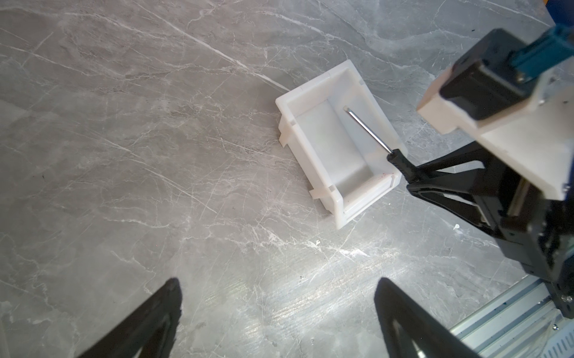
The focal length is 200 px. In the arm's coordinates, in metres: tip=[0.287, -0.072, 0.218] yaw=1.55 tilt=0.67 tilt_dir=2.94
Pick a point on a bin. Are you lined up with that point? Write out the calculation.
Bin: pixel (313, 85)
Where the gripper would land if lowered vertically: (264, 241)
Gap right in the picture ≈ 0.058 m
Gap up in the picture ≈ 0.187 m
Picture right, in the arm's axes = (cos(yaw), sin(yaw)) = (cos(1.55), sin(1.55)) = (0.021, 1.000)
Picture up, in the arm's axes = (-sin(yaw), cos(yaw)) = (-1.000, 0.021)
Move = gap right × picture right + gap up × picture up = 0.058 × (0.021, 1.000) + 0.187 × (-1.000, 0.021) = (-0.186, 0.062) m
Target = tip + move = (0.287, -0.072) + (-0.186, 0.062) = (0.101, -0.010) m
Length of the move = √((-0.186)² + 0.062²) = 0.196 m
Lined up (within 0.02 m)? 0.196 ≥ 0.02, so no
